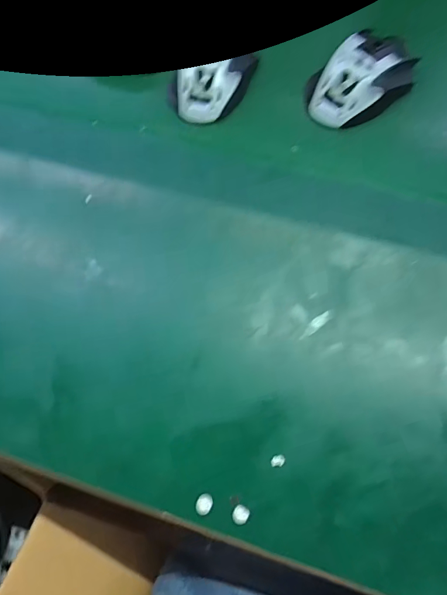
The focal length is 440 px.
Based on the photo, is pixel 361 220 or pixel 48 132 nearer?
pixel 361 220

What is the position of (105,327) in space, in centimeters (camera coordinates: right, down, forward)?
(-9.5, 2.4, 35.6)

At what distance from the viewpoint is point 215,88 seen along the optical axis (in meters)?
0.408

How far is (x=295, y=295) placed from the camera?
0.354 metres

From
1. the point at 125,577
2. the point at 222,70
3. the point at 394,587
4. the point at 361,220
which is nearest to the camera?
the point at 394,587

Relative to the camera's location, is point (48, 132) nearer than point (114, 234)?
No

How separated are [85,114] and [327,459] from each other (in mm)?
382

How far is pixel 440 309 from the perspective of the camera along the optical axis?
13.25 inches

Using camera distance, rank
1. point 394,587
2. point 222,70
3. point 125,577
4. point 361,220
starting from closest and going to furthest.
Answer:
point 394,587 → point 361,220 → point 222,70 → point 125,577

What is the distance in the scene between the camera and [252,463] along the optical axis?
31.7 centimetres

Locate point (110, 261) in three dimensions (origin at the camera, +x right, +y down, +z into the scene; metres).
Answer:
(-0.096, -0.030, 0.373)

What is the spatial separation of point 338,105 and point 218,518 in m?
0.361

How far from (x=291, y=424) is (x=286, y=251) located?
13.8 cm

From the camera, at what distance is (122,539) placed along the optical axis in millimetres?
450

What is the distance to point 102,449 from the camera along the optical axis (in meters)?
0.327

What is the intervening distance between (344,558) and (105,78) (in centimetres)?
48.8

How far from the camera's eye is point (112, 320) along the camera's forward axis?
35.8 cm

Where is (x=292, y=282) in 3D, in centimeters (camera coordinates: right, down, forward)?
(5.6, -1.2, 35.7)

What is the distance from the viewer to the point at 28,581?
40.6cm

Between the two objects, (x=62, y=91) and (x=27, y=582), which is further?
(x=62, y=91)

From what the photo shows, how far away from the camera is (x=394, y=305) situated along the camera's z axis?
13.45 inches

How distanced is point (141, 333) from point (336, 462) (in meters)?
0.175

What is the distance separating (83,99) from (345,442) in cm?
40.2
